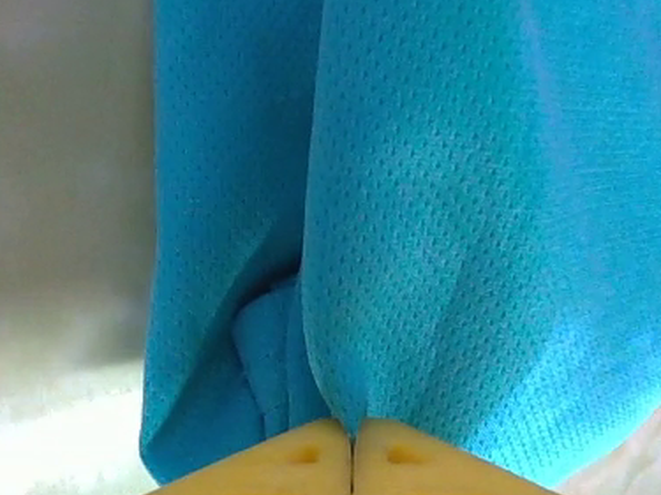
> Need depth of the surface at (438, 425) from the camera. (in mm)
101 millimeters
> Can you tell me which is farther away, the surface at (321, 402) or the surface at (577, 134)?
The surface at (577, 134)
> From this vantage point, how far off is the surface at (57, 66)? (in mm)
98 millimeters
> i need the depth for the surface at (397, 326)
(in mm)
94 millimeters
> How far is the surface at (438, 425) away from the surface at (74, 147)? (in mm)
67 millimeters
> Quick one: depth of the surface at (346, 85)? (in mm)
89 millimeters
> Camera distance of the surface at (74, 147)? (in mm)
103 millimeters
